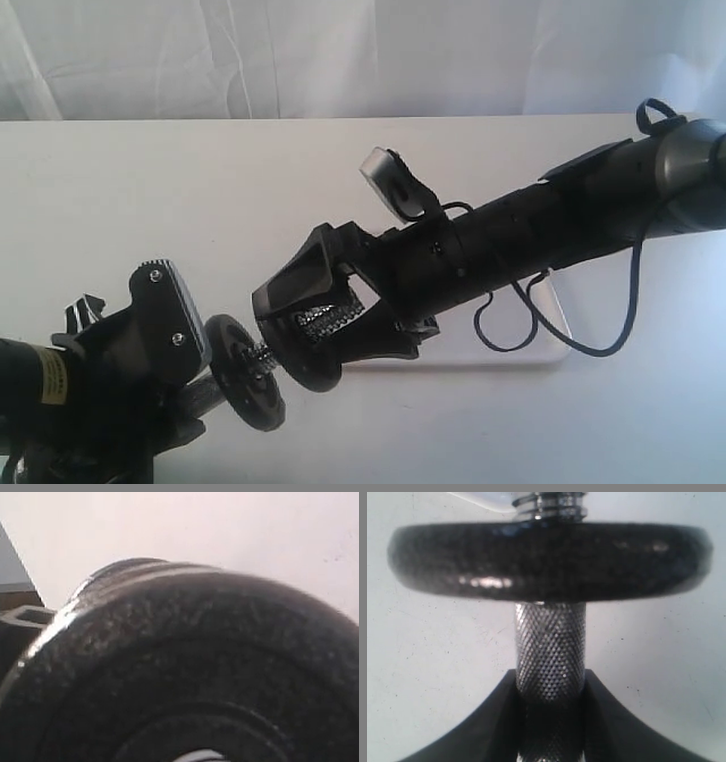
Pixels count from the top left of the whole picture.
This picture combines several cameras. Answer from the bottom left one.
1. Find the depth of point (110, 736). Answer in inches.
3.7 inches.
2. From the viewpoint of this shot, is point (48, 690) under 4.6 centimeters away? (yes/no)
No.
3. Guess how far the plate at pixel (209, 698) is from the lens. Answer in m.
0.095 meters.
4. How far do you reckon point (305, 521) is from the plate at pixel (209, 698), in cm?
19.4 centimeters.
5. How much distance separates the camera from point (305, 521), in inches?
10.7 inches.
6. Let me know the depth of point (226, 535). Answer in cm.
32.9 centimeters.
